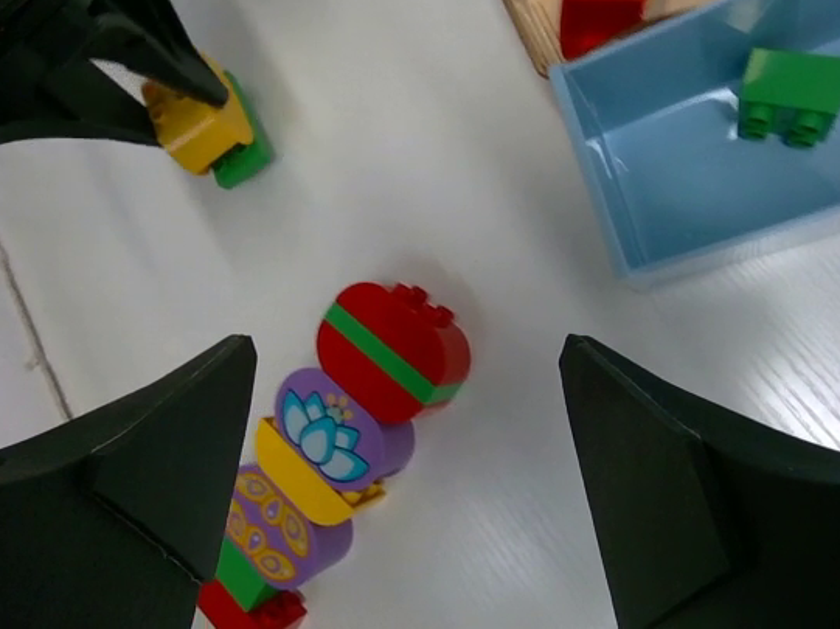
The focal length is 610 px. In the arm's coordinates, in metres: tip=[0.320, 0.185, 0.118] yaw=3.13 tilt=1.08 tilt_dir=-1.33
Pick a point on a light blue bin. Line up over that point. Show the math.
Light blue bin: at (691, 198)
Where the gripper would land: (537, 358)
Gap right in the picture ≈ 0.066 m
Gap up in the picture ≈ 0.063 m
Picture right, in the arm's axes = (cos(yaw), sin(yaw)) = (cos(3.13), sin(3.13)) = (-1.000, 0.012)
Picture up, in the arm's axes = (-sin(yaw), cos(yaw)) = (-0.012, -1.000)
Move = gap right · picture right + gap up · picture up = 0.066 · (-1.000, 0.012) + 0.063 · (-0.012, -1.000) = (-0.067, -0.062) m
Target = tip + move = (0.320, 0.185) + (-0.067, -0.062) = (0.253, 0.123) m
Length of the move = √((-0.067)² + (-0.062)²) = 0.091 m
Lined up before moving (within 0.02 m)? 0.091 ≥ 0.02, so no
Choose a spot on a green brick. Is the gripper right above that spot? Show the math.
Green brick: at (239, 575)
Where the gripper would land: (537, 358)
Gap right in the picture ≈ -0.139 m
Gap up in the picture ≈ -0.099 m
Picture right, in the arm's axes = (cos(yaw), sin(yaw)) = (cos(3.13), sin(3.13)) = (-1.000, 0.012)
Picture up, in the arm's axes = (-sin(yaw), cos(yaw)) = (-0.012, -1.000)
Move = gap right · picture right + gap up · picture up = -0.139 · (-1.000, 0.012) + (-0.099) · (-0.012, -1.000) = (0.140, 0.097) m
Target = tip + move = (0.320, 0.185) + (0.140, 0.097) = (0.460, 0.282) m
Length of the move = √(0.140² + 0.097²) = 0.170 m
Lined up (within 0.02 m)? 0.170 ≥ 0.02, so no
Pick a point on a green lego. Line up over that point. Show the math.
Green lego: at (795, 92)
Where the gripper would land: (537, 358)
Gap right in the picture ≈ 0.101 m
Gap up in the picture ≈ 0.086 m
Picture right, in the arm's axes = (cos(yaw), sin(yaw)) = (cos(3.13), sin(3.13)) = (-1.000, 0.012)
Picture up, in the arm's axes = (-sin(yaw), cos(yaw)) = (-0.012, -1.000)
Move = gap right · picture right + gap up · picture up = 0.101 · (-1.000, 0.012) + 0.086 · (-0.012, -1.000) = (-0.102, -0.085) m
Target = tip + move = (0.320, 0.185) + (-0.102, -0.085) = (0.218, 0.100) m
Length of the move = √((-0.102)² + (-0.085)²) = 0.133 m
Lined up before moving (within 0.02 m)? 0.133 ≥ 0.02, so no
